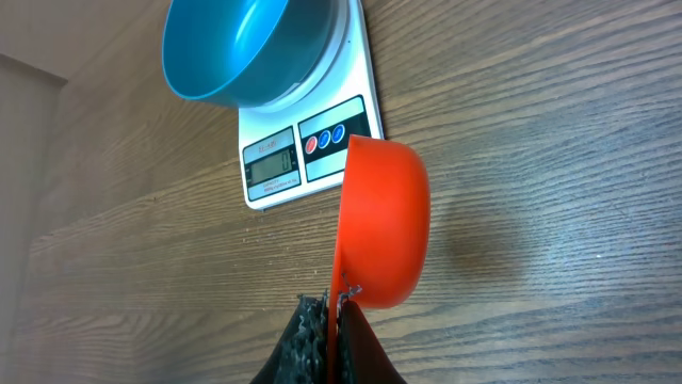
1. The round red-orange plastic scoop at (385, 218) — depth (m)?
0.104 meters, roughly.
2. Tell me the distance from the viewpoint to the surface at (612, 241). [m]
It's about 0.184 meters away.
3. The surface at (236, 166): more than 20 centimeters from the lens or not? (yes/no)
yes
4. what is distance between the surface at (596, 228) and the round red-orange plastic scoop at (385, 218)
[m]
About 0.155 meters.
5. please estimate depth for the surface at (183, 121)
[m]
The surface at (183, 121) sits about 0.470 meters away.
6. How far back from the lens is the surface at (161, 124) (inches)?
Maybe 19.9 inches.
